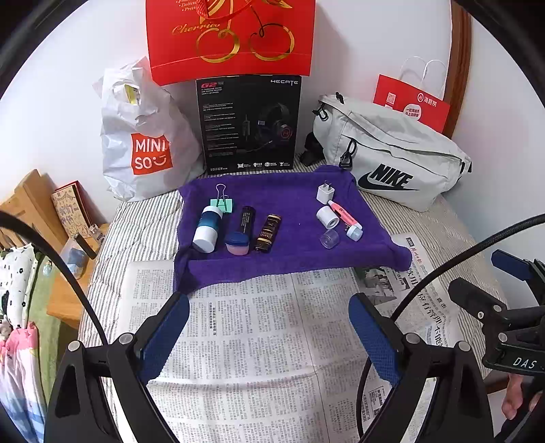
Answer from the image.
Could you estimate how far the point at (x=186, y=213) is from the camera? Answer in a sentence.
The camera is 33.6 centimeters from the point at (x=186, y=213).
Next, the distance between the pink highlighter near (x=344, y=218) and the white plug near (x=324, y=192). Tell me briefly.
approx 6.4 centimeters
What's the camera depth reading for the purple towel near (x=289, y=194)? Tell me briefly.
Maybe 42.1 centimeters.
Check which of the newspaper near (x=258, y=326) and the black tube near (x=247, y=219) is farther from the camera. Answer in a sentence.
It's the black tube.
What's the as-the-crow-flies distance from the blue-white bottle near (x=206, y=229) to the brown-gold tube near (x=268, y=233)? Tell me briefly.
Straight line: 9.8 centimeters.
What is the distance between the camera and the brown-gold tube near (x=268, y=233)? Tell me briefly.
Roughly 33.6 centimeters from the viewpoint.
